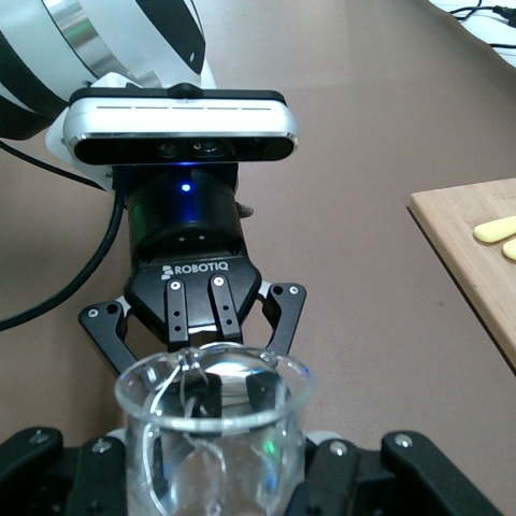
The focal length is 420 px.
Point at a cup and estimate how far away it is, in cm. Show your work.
Pixel: (216, 441)
Edges: (126, 429), (300, 429)
Apparent size = 300 − 126 = 174 px
Actual size ≈ 5.0 cm
Distance from the camera = focal length × actual size / apparent size = 420 × 5.0 / 174 = 12.1 cm
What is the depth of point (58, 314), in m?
0.36
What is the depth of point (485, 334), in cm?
34.6
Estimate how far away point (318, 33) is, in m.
0.76
